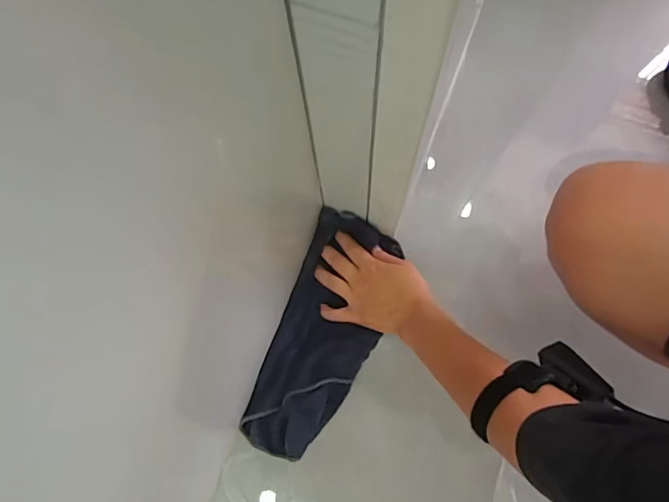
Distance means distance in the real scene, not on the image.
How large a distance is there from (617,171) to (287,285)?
394 mm

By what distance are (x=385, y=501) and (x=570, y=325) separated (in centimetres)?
32.6

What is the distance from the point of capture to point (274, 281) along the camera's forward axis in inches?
24.97

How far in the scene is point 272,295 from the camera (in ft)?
2.077

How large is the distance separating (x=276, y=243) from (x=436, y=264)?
0.222 m

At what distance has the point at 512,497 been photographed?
0.581 metres

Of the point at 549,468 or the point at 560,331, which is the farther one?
the point at 560,331

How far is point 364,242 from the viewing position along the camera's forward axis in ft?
2.085

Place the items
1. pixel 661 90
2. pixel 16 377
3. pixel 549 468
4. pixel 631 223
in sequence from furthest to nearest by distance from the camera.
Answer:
1. pixel 661 90
2. pixel 16 377
3. pixel 631 223
4. pixel 549 468

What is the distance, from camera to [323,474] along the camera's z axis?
59.3 centimetres

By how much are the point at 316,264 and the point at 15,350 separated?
0.370m

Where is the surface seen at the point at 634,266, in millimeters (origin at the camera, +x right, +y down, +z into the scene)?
(250, 13, 399)

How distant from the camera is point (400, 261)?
1.982 ft

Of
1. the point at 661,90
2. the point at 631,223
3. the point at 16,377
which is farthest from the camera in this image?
the point at 661,90

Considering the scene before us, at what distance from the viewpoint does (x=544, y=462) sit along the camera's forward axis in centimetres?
35.7

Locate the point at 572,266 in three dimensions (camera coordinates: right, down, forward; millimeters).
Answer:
(223, 14, 450)

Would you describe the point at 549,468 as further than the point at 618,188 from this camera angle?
No

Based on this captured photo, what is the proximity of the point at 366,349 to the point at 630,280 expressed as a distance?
0.303m

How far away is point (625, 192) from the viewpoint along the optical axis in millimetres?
410

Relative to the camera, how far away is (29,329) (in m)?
0.562

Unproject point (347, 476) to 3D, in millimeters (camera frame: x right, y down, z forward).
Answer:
(16, 280, 593)

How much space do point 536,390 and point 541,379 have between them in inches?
0.53

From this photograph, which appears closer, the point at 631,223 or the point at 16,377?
the point at 631,223
